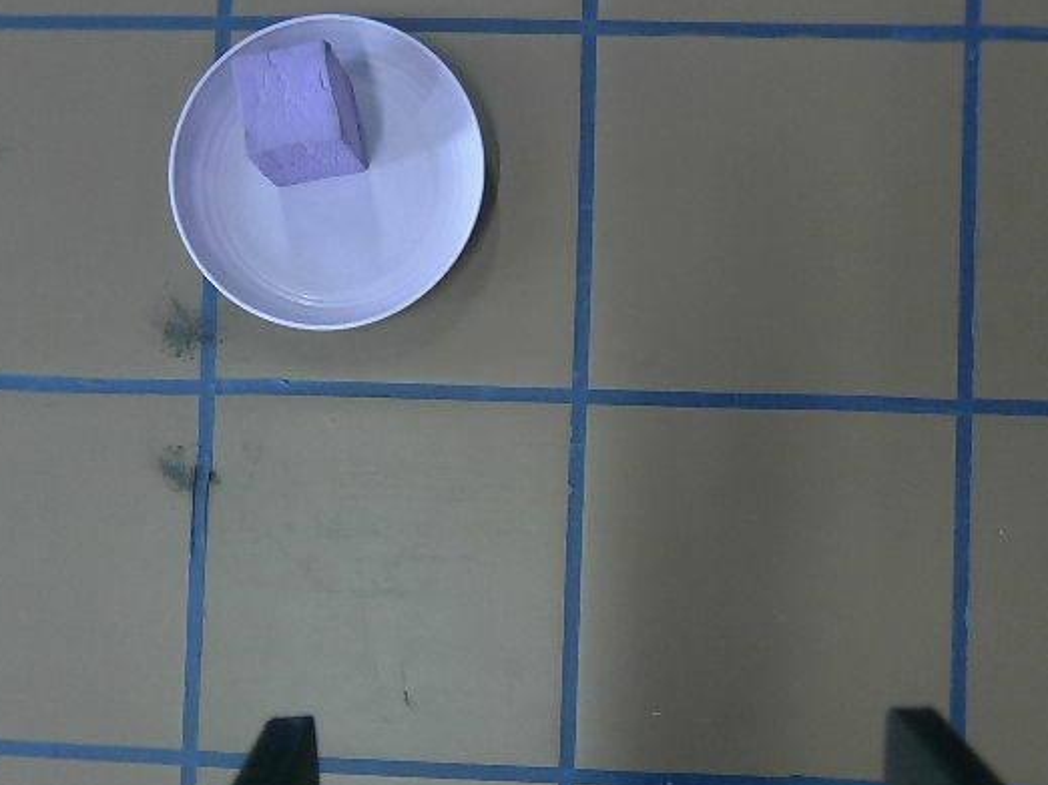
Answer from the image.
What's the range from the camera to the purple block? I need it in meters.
0.542 m.

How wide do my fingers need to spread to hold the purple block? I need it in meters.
0.067 m.

